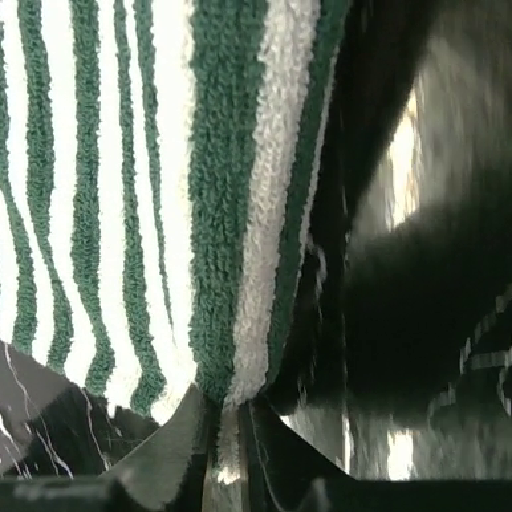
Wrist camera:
Q1. What's the left-right separation from the fingertips to the striped towel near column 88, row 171? Roughly is fine.
A1. Left: 4 centimeters.

Q2. Depth of the striped towel from the viewer? Roughly is fine.
A2. 14 centimeters.

